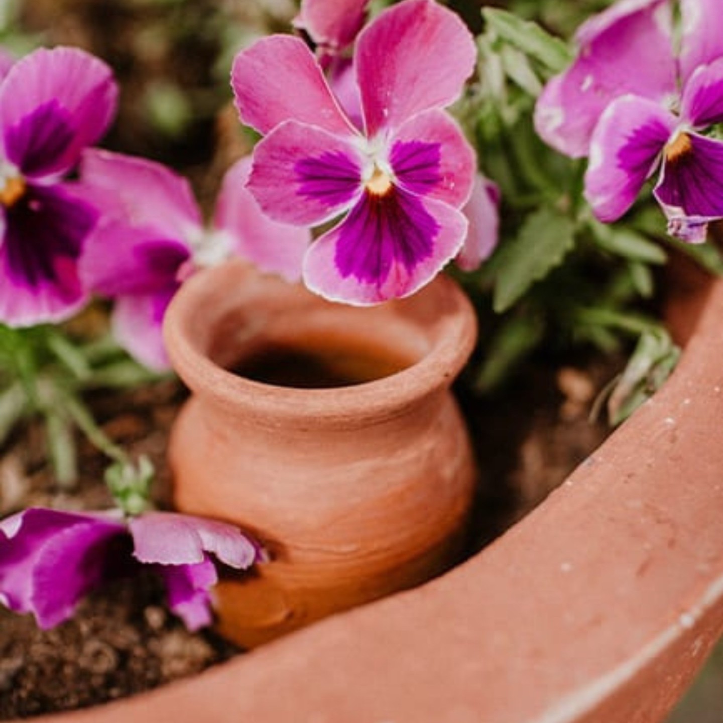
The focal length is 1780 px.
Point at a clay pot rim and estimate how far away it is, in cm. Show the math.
Location: (324, 399)
Edges: (170, 356), (465, 362)
Size in the image = sqrt((465 - 170)^2 + (362 - 356)^2) = 295 px
Physical size: about 6.5 cm
Distance from the camera = focal length * physical size / size in the image = 1780 * 6.5 / 295 = 39.2 cm
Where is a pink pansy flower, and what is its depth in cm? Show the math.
Location: (170, 241)
Edges: (83, 256), (304, 230)
Size in the image = sqrt((304 - 83)^2 + (256 - 230)^2) = 223 px
Physical size: about 5.5 cm
Distance from the camera = focal length * physical size / size in the image = 1780 * 5.5 / 223 = 43.9 cm
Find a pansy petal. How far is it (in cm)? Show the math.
Location: (384, 248)
Edges: (305, 281), (463, 216)
Size in the image = sqrt((463 - 305)^2 + (281 - 216)^2) = 171 px
Physical size: about 3.7 cm
Distance from the camera = focal length * physical size / size in the image = 1780 * 3.7 / 171 = 38.5 cm
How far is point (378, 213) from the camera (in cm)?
38.8
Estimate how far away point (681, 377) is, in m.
0.40
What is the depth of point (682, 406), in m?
0.39
